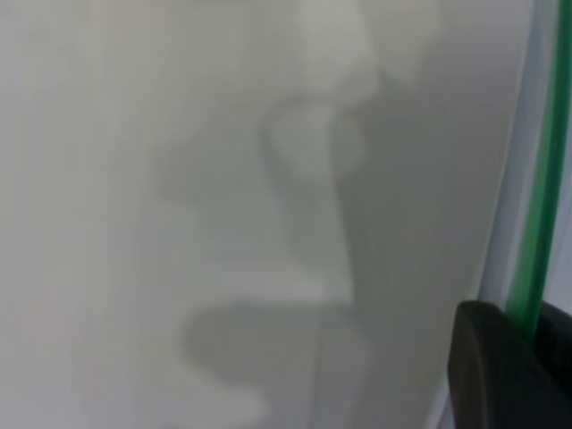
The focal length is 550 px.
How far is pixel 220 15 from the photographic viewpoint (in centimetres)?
27.5

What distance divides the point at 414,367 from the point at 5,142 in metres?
0.213

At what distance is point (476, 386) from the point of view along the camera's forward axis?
95mm

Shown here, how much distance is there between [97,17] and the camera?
0.895ft

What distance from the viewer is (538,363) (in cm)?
10.1

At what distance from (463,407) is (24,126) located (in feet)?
0.770

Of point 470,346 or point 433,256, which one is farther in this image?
point 433,256

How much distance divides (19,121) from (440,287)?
21.1 centimetres

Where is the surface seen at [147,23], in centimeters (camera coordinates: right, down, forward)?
(-7.2, -9.8, 27.3)

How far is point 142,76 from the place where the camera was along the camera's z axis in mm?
268

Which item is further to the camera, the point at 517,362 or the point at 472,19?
the point at 472,19

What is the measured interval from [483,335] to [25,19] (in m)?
0.263

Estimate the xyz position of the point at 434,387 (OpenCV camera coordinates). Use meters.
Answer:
(0.062, 0.072, 0.240)

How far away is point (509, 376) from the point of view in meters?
0.096

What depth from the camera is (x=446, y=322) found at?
9.70 inches

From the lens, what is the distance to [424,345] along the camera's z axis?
24.4 centimetres

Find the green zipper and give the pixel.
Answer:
(538, 214)
